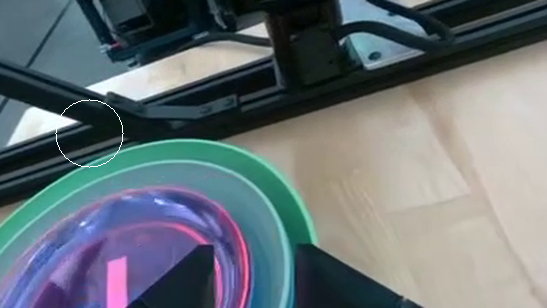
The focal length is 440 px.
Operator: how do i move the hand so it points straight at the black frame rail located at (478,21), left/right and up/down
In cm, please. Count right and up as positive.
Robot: 18.4, 5.8
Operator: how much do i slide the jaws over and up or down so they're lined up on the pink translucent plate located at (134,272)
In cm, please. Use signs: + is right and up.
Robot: -5.4, -8.0
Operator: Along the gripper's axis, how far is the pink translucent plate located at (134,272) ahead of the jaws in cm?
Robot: 12.6
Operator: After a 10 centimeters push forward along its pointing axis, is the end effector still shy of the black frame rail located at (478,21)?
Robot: yes
